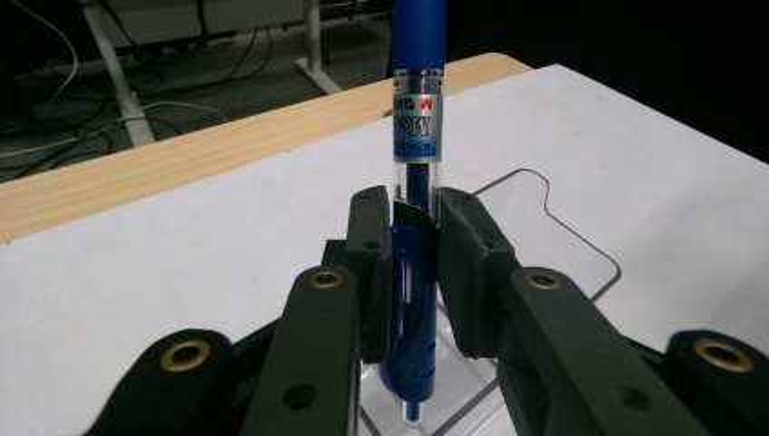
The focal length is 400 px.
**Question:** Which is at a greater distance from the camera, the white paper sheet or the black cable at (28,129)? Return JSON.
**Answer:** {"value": "black cable"}

